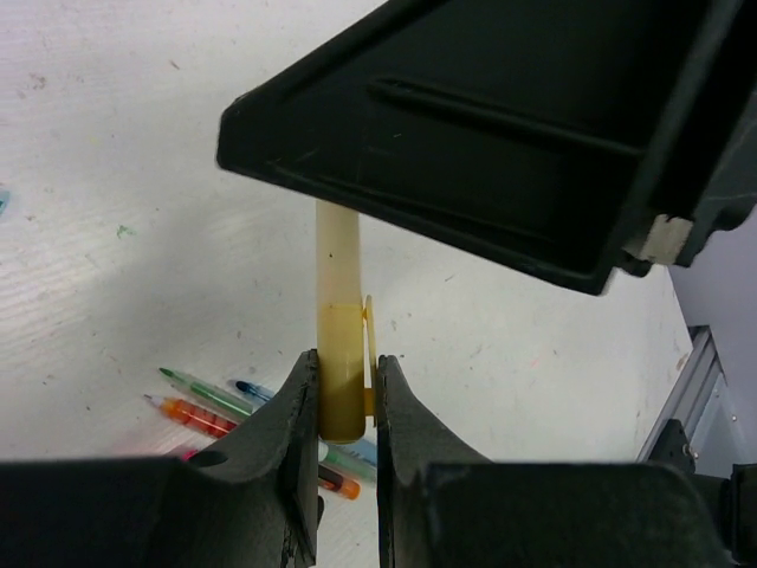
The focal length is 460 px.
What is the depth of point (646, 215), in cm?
8.6
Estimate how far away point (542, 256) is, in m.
0.089
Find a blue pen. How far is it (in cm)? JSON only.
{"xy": [253, 389], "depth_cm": 22.3}
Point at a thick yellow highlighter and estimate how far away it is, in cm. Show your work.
Pixel: (337, 224)
Edges: (317, 322), (362, 321)
Size in pixels = sqrt((362 - 317)^2 + (322 - 321)^2) = 45 px
True size: about 1.3 cm
Depth = focal length * true size / size in pixels = 460 * 1.3 / 45 = 13.3 cm
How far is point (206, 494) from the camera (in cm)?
4.2
